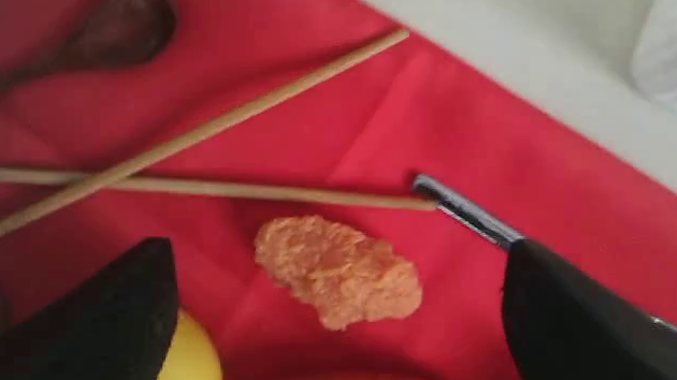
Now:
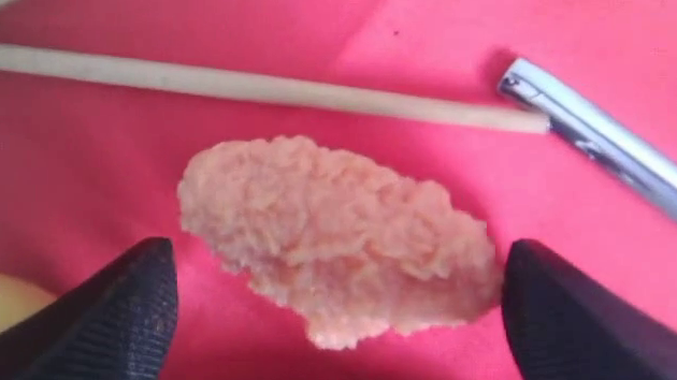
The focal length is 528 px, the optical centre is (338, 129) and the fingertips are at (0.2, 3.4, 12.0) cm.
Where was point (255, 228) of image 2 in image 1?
[294, 261]
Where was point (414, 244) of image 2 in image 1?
[373, 270]
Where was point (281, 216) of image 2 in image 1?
[307, 255]
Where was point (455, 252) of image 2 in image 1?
[394, 275]
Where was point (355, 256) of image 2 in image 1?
[343, 275]
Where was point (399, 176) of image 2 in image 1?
[366, 236]
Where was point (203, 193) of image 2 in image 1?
[268, 243]
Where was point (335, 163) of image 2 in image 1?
[334, 229]
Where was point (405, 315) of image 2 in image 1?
[370, 306]
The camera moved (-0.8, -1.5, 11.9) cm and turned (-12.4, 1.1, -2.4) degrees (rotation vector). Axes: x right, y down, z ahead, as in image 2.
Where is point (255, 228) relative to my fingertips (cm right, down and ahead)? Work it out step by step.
Match in image 1: (294, 261)
Lens distortion: small
Corrected for the turn = (294, 261) rotated by (12.4, -1.1, 2.4) degrees = (282, 142)
Disparity in y = 142 - 228 = -86 px
Pixels from centre = 142 - 129 = 13 px
Depth = (focal length * move down - pixels from centre * move ahead) / disparity = (528 * (-1.5) - 13 * 11.9) / (-86) = (-792 - 154.7) / (-86) = -946.7 / (-86) = 11.0 cm
Right of the camera = (x - centre x) * depth / focal length = (255 - 338) * 11.0 / 528 = -1.7 cm
Down from the camera = (y - centre y) * depth / focal length = (228 - 129) * 11.0 / 528 = 2.1 cm
Offset = (right, down, depth) - fingertips = (-1.7, 2.1, 11.0) - (0.2, 3.4, 12.0) = (-1.9, -1.3, -1.0) cm
Would the fingertips close on that exact spot? maybe
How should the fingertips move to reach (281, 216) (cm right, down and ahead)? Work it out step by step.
Match in image 1: (307, 255)
Lens distortion: small
Corrected for the turn = (307, 255) rotated by (12.4, -1.1, 2.4) degrees = (295, 137)
Disparity in y = 137 - 216 = -79 px
Pixels from centre = 137 - 129 = 8 px
Depth = (focal length * move down - pixels from centre * move ahead) / disparity = (528 * (-1.5) - 8 * 11.9) / (-79) = (-792 - 95.2) / (-79) = -887.2 / (-79) = 11.2 cm
Right of the camera = (x - centre x) * depth / focal length = (281 - 338) * 11.2 / 528 = -1.2 cm
Down from the camera = (y - centre y) * depth / focal length = (216 - 129) * 11.2 / 528 = 1.8 cm
Offset = (right, down, depth) - fingertips = (-1.2, 1.8, 11.2) - (0.2, 3.4, 12.0) = (-1.4, -1.6, -0.8) cm
Would the fingertips close on that exact spot? maybe
